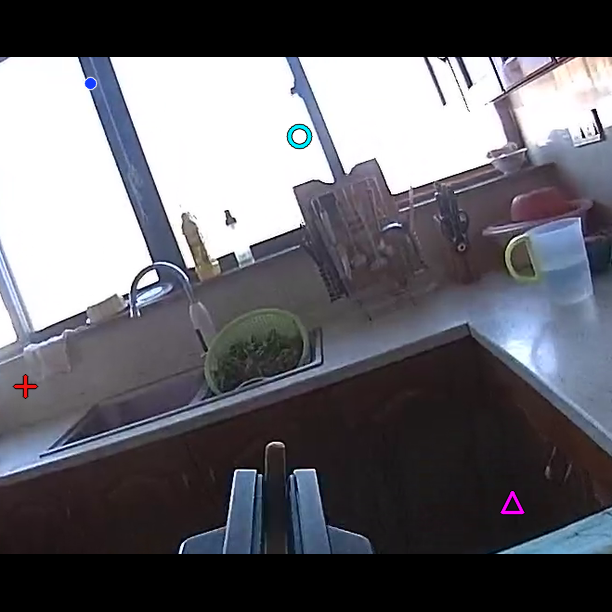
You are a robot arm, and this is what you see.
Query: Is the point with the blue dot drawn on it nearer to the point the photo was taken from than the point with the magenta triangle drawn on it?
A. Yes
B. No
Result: B. No
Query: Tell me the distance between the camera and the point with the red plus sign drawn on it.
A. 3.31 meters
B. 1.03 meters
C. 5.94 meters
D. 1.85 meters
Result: D. 1.85 meters
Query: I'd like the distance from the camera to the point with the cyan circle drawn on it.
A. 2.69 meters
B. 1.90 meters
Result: B. 1.90 meters
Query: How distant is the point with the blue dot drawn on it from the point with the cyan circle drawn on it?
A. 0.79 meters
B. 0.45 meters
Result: A. 0.79 meters
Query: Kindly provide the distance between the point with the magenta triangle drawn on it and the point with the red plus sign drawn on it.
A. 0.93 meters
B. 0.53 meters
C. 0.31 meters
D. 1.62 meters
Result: D. 1.62 meters
